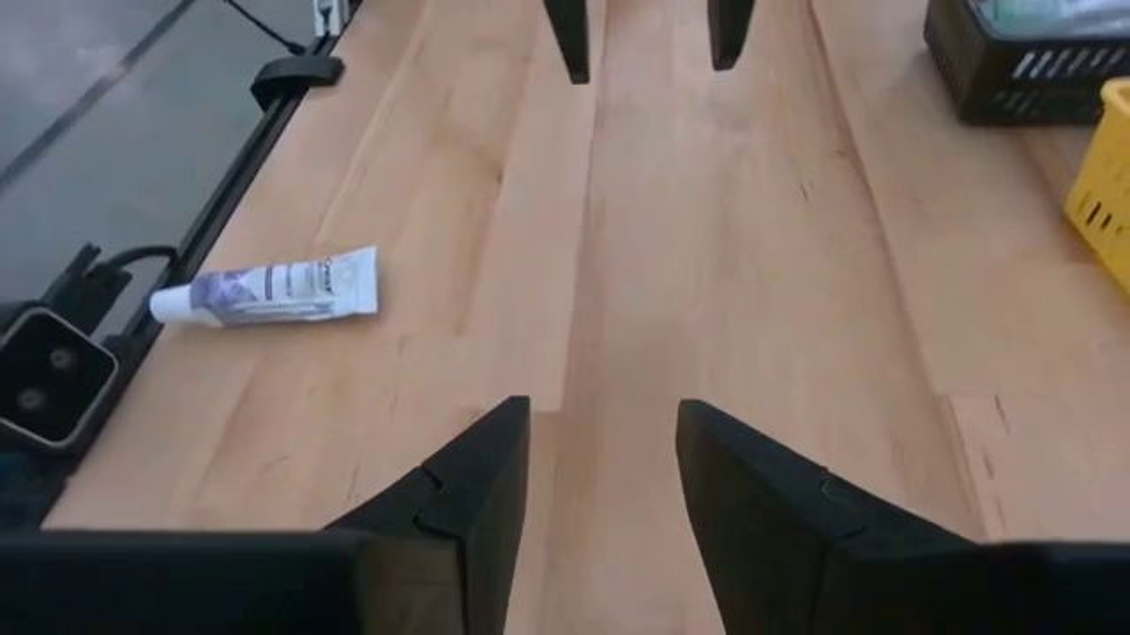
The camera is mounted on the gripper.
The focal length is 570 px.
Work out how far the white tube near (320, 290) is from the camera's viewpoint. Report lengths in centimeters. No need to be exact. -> approximately 25 centimeters
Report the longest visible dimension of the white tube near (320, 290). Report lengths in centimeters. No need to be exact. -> approximately 10 centimeters
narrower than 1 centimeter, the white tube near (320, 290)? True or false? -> false
